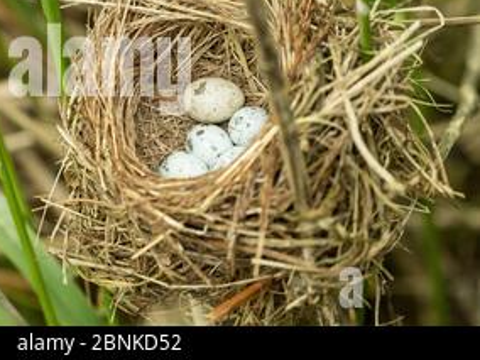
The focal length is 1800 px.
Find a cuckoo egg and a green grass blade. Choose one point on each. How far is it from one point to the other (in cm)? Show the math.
Cuckoo egg: pixel (212, 100), depth ≈ 64.9 cm
Green grass blade: pixel (9, 240), depth ≈ 67.1 cm
Difference across the image ≈ 9.1 cm
Depth difference = 67.1 - 64.9 = 2.2 cm
Straight-line distance = sqrt(difference across the image^2 + depth difference^2) = sqrt(9.1^2 + 2.2^2) = 9.4 cm
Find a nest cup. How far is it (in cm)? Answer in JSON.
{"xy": [245, 198], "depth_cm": 56.5}
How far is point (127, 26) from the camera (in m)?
0.633
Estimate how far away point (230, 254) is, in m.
0.556
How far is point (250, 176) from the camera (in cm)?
56.8
